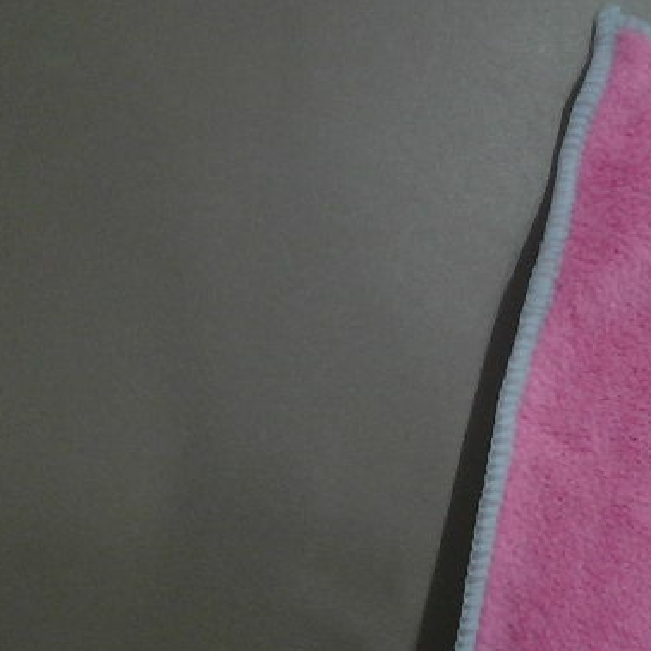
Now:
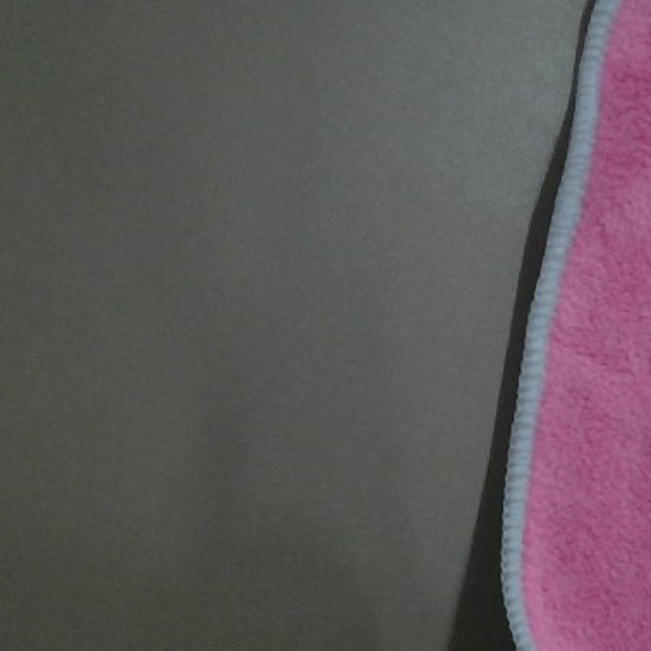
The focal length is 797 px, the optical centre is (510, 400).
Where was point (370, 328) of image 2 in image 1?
[335, 398]
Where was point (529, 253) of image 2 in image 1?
[499, 331]
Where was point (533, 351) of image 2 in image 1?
[502, 427]
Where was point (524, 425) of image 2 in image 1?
[491, 502]
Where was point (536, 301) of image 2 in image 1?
[508, 378]
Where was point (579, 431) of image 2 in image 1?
[538, 509]
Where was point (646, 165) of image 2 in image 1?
[619, 252]
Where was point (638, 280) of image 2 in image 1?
[605, 362]
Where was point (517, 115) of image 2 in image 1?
[496, 198]
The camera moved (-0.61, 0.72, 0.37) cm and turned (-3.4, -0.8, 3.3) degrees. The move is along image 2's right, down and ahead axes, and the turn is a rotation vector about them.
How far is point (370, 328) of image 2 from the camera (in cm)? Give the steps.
Same point in image 1: (335, 398)
Lens distortion: small
Without the rotation = (335, 398) rotated by (3.4, 0.8, -3.3) degrees = (345, 360)
Parallax in y = 360 - 328 = 32 px
Pixels from centre = 360 - 400 = -40 px
Depth = (focal length * move down - pixels from centre * move ahead) / parallax = (797 * 0.72 - (-40) * 0.37) / 32 = (573.84 - (-14.8)) / 32 = 588.64 / 32 = 18.4 cm
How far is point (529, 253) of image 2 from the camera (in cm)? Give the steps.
Same point in image 1: (499, 331)
Lens distortion: small
Without the rotation = (499, 331) rotated by (3.4, 0.8, -3.3) degrees = (505, 284)
Parallax in y = 284 - 253 = 31 px
Pixels from centre = 284 - 400 = -116 px
Depth = (focal length * move down - pixels from centre * move ahead) / parallax = (797 * 0.72 - (-116) * 0.37) / 31 = (573.84 - (-42.92)) / 31 = 616.76 / 31 = 19.9 cm
